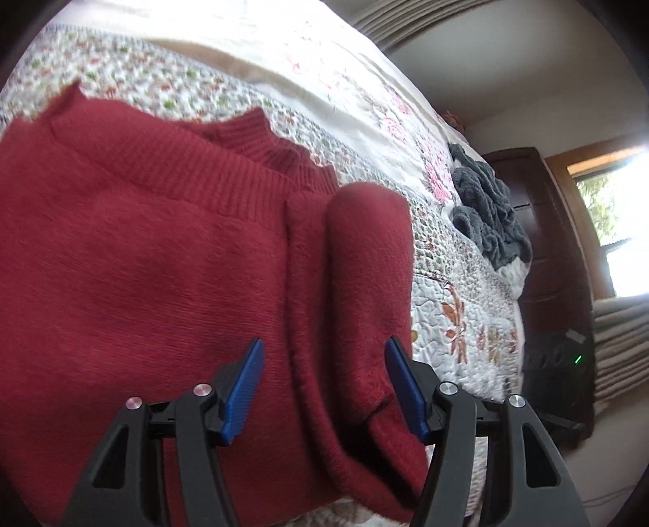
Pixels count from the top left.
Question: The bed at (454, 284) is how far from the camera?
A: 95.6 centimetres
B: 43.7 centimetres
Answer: B: 43.7 centimetres

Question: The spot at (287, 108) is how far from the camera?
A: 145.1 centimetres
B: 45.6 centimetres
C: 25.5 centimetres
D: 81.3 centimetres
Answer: C: 25.5 centimetres

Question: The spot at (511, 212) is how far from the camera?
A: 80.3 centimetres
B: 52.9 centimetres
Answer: A: 80.3 centimetres

